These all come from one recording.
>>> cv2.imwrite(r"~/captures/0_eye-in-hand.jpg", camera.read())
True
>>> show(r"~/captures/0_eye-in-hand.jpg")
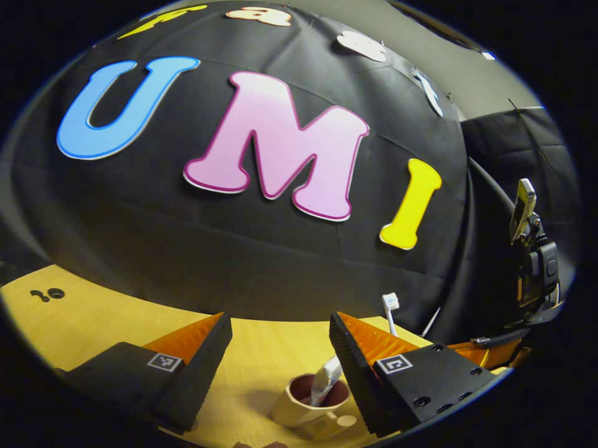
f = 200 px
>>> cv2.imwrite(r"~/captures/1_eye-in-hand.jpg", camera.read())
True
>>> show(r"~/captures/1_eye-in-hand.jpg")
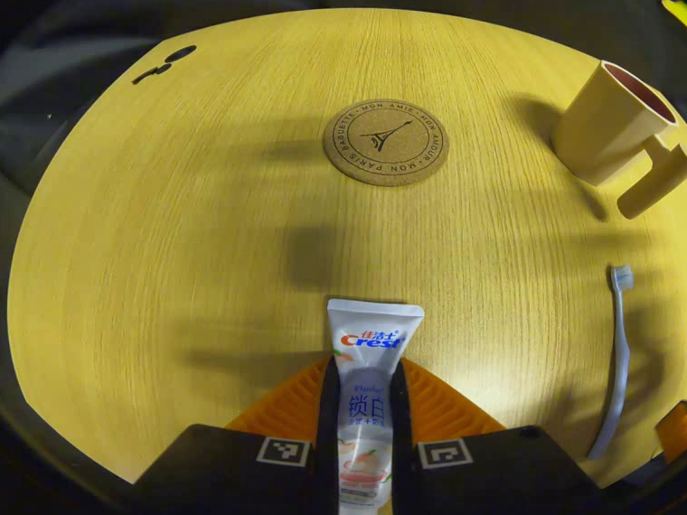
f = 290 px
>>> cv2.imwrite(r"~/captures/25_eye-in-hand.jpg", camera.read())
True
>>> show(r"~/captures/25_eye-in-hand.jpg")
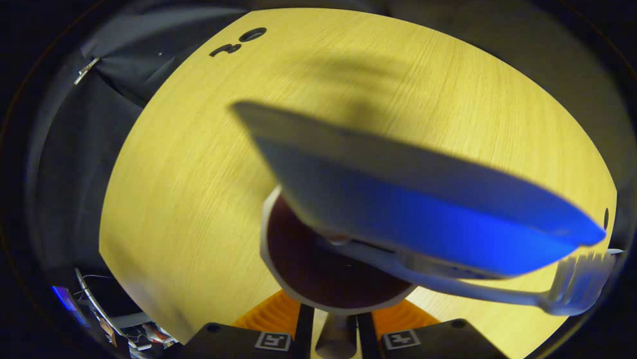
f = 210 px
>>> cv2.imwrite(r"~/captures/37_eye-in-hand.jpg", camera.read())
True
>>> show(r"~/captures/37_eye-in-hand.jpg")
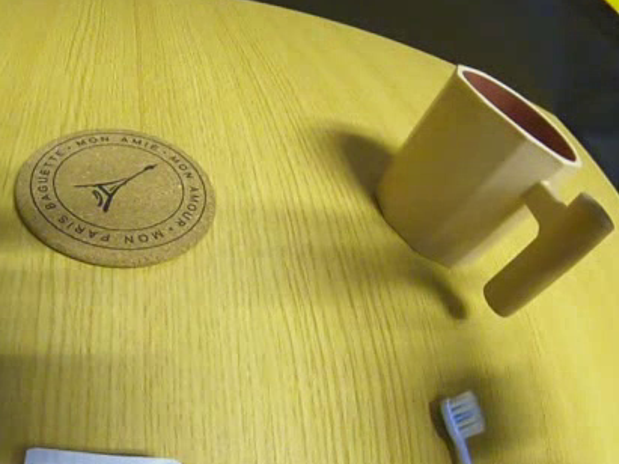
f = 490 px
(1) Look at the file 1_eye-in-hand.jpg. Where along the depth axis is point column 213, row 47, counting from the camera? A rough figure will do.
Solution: The camera is 258 mm from point column 213, row 47.
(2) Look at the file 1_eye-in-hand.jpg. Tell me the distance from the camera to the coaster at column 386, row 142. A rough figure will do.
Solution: It's 185 mm away.
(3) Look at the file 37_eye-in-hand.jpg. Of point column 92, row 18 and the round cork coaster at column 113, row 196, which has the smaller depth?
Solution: Going with the round cork coaster at column 113, row 196.
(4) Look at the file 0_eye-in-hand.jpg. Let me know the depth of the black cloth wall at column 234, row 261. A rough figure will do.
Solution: About 380 mm.
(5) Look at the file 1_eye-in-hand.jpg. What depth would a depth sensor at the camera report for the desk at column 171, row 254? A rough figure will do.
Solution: Around 169 mm.
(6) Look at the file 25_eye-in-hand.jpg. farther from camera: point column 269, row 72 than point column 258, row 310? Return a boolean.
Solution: True
